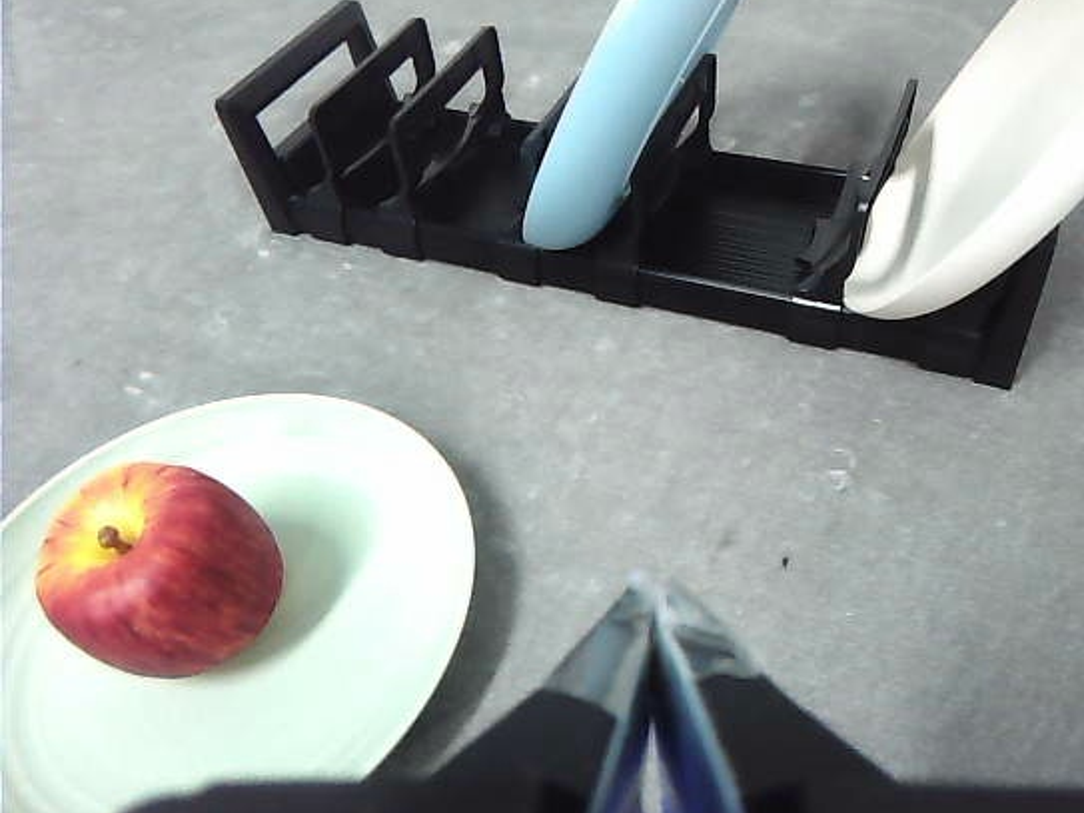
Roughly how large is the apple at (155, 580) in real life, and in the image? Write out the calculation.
Real size ≈ 6.6 cm
Opposite edges: (114, 664), (207, 476)
Apparent size = √((207 − 114)² + (664 − 476)²) = 210 px
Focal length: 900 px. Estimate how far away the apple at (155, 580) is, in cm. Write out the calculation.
Depth = focal length × real size ÷ apparent size = 900 × 6.6 ÷ 210 = 28.3 cm
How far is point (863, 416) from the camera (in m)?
0.389
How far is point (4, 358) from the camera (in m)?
0.452
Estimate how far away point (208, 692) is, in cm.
32.3
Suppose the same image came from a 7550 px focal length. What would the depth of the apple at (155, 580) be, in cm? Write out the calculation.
Depth = focal length × real size ÷ apparent size = 7550 × 6.6 ÷ 210 = 237.3 cm
